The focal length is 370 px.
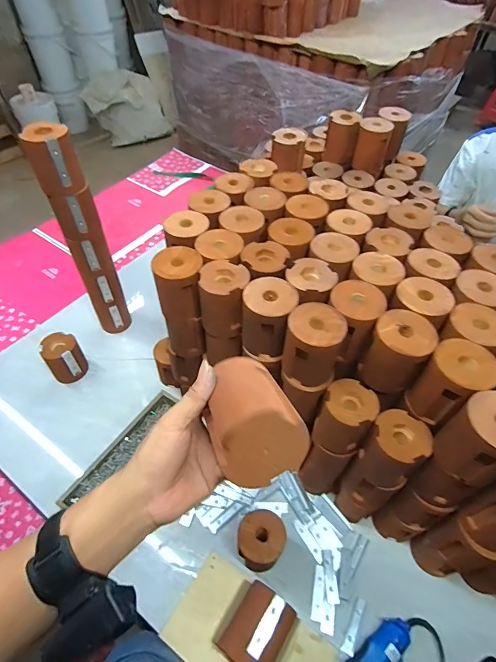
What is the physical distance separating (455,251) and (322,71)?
94.3 cm

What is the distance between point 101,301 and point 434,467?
0.76 metres

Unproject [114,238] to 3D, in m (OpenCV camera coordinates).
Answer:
(-0.444, -0.307, 1.227)

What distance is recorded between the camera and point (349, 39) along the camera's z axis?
1.31 meters

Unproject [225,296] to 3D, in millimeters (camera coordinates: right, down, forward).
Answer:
(-33, -51, 544)

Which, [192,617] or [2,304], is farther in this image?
[2,304]

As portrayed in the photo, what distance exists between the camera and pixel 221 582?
2.085 ft

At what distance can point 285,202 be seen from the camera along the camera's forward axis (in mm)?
693

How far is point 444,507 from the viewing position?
556 millimetres

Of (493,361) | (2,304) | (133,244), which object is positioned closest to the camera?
(493,361)

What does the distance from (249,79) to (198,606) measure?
1618 mm

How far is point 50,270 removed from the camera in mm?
1126

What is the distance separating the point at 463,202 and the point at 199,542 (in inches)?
46.94

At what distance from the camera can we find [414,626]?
60.2 cm

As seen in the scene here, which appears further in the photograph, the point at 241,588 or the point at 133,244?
the point at 133,244

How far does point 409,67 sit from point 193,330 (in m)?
1.17

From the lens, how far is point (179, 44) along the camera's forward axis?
4.938 ft

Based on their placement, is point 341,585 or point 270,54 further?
point 270,54

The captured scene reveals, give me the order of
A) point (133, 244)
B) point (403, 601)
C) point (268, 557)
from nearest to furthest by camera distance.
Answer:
point (268, 557)
point (403, 601)
point (133, 244)

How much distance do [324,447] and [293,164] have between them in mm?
641

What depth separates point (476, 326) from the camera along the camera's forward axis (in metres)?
0.51

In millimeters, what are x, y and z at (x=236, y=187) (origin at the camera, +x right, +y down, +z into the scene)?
(-23, -282, 729)

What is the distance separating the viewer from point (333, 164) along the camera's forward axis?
97.9cm
